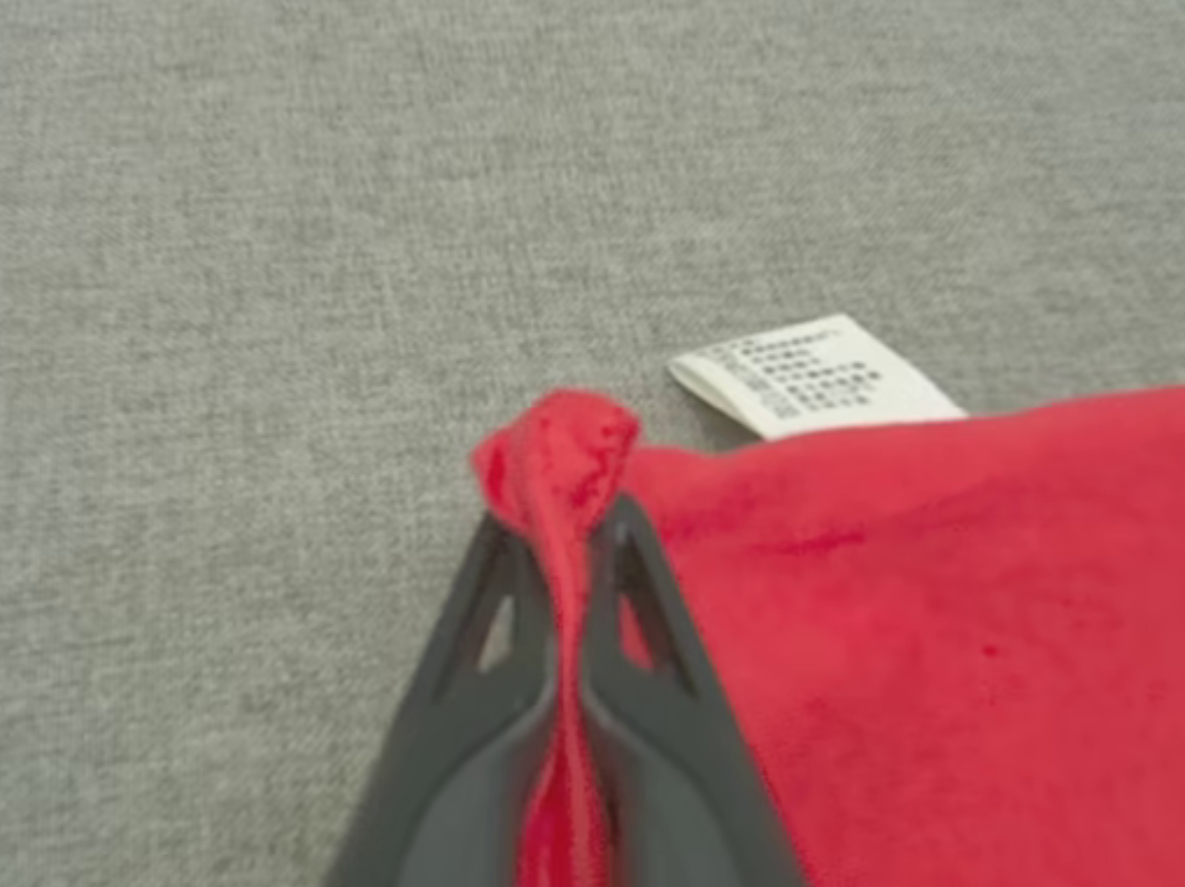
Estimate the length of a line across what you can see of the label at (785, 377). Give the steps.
Actual size: about 2.9 cm
Opposite edges: (685, 388), (912, 365)
Size in the image = sqrt((912 - 685)^2 + (388 - 365)^2) = 228 px
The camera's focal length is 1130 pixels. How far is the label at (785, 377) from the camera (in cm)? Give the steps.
Distance from the camera = focal length * actual size / size in the image = 1130 * 2.9 / 228 = 14.4 cm
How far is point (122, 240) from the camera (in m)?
0.149
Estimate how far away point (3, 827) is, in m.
0.112
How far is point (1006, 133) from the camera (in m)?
0.169
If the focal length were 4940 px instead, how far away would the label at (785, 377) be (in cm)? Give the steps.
Distance from the camera = focal length * actual size / size in the image = 4940 * 2.9 / 228 = 62.8 cm
